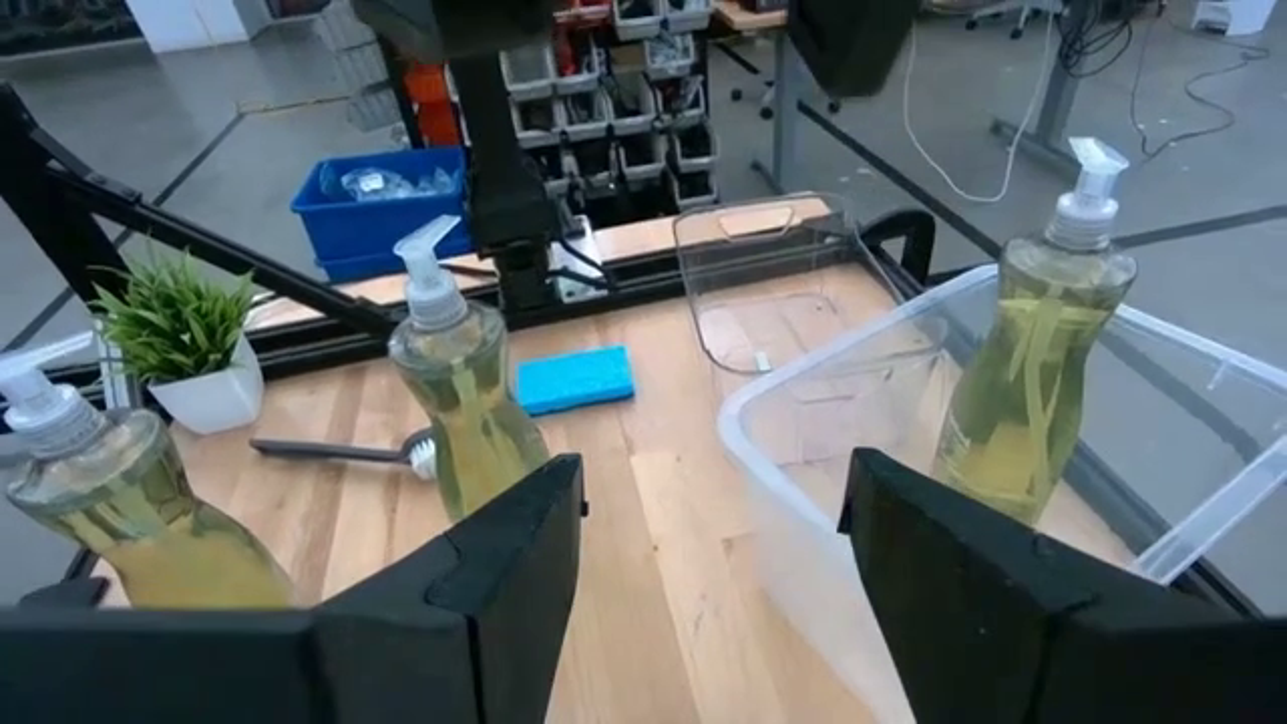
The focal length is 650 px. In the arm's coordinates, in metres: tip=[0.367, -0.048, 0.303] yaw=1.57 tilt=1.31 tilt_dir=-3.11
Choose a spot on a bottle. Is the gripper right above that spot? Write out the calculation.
Bottle: pixel (101, 483)
Going straight down, the gripper lands: below the picture
Gap right in the picture: about -0.271 m
Gap up in the picture: about 0.125 m
Picture right, in the arm's axes = (cos(yaw), sin(yaw)) = (cos(1.57), sin(1.57)) = (0.001, 1.000)
Picture up, in the arm's axes = (-sin(yaw), cos(yaw)) = (-1.000, 0.001)
Move = gap right * picture right + gap up * picture up = -0.271 * (0.001, 1.000) + 0.125 * (-1.000, 0.001) = (-0.125, -0.271) m
Goal = tip + move = (0.367, -0.048) + (-0.125, -0.271) = (0.242, -0.319) m
Length of the move = sqrt((-0.125)^2 + (-0.271)^2) = 0.298 m
Lined up (within 0.02 m)? 0.298 >= 0.02, so no
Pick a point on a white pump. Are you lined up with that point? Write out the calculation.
White pump: pixel (435, 300)
Going straight down, the gripper lands: below the picture
Gap right in the picture: about -0.126 m
Gap up in the picture: about 0.204 m
Picture right, in the arm's axes = (cos(yaw), sin(yaw)) = (cos(1.57), sin(1.57)) = (0.001, 1.000)
Picture up, in the arm's axes = (-sin(yaw), cos(yaw)) = (-1.000, 0.001)
Move = gap right * picture right + gap up * picture up = -0.126 * (0.001, 1.000) + 0.204 * (-1.000, 0.001) = (-0.204, -0.126) m
Goal = tip + move = (0.367, -0.048) + (-0.204, -0.126) = (0.163, -0.174) m
Length of the move = sqrt((-0.204)^2 + (-0.126)^2) = 0.240 m
Lined up (within 0.02 m)? 0.240 >= 0.02, so no
